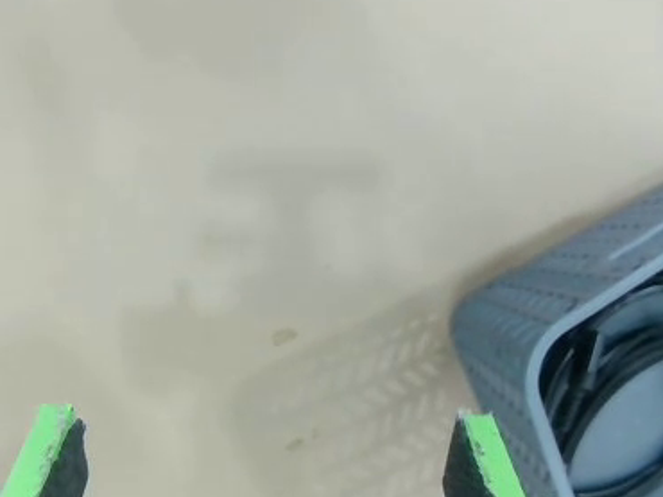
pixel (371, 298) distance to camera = 0.34m
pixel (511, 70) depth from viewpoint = 0.34m
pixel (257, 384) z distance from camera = 0.33m
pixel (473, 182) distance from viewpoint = 0.34m
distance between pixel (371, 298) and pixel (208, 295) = 0.08m
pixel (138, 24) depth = 0.31m
